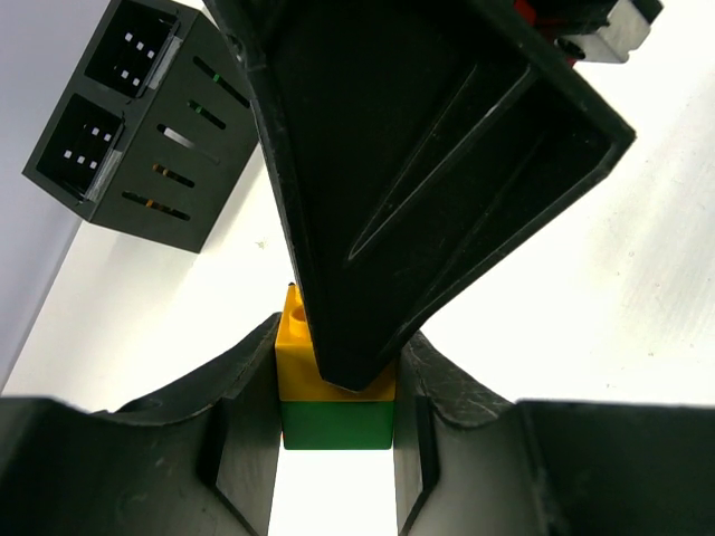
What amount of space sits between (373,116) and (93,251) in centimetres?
54.7

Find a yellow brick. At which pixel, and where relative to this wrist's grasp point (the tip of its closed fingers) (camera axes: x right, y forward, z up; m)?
(293, 355), offset (-0.010, -0.039, -0.003)

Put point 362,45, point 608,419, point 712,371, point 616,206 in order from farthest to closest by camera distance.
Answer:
point 616,206, point 712,371, point 362,45, point 608,419

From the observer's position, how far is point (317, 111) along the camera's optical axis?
0.070m

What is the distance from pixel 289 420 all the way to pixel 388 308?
0.160ft

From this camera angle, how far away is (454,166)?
7.9 cm

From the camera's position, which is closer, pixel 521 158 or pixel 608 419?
pixel 608 419

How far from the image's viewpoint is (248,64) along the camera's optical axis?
0.060m

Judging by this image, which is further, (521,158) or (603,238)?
(603,238)

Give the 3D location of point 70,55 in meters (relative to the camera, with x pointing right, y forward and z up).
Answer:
(-0.315, 0.482, 0.246)

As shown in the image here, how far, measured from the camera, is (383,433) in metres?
0.123

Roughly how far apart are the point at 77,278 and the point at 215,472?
0.552 m

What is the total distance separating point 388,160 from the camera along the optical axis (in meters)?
0.078

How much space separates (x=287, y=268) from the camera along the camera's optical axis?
1.368 ft

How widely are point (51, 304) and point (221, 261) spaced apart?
25.6 centimetres

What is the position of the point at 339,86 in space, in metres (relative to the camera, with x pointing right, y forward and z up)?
(-0.002, 0.069, 0.030)

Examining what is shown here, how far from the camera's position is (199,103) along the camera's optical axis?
1.216 ft

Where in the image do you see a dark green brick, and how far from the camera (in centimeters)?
(336,424), 12.1 centimeters

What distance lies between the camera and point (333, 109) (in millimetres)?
71
